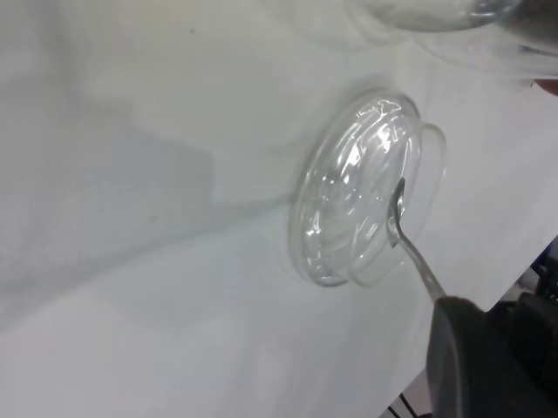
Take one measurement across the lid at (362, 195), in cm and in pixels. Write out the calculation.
True span ≈ 9.5 cm
Edge pixels: (322, 284), (408, 98)
Apparent span = sqrt((408 - 322)^2 + (284 - 98)^2) = 205 px
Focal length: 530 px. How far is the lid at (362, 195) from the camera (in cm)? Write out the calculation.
Distance = focal length * true span / apparent span = 530 * 9.5 / 205 = 24.6 cm
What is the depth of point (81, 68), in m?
0.118
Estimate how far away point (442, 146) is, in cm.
29.9
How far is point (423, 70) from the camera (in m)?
0.245
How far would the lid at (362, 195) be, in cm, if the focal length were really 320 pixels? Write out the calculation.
Distance = focal length * true span / apparent span = 320 * 9.5 / 205 = 14.8 cm
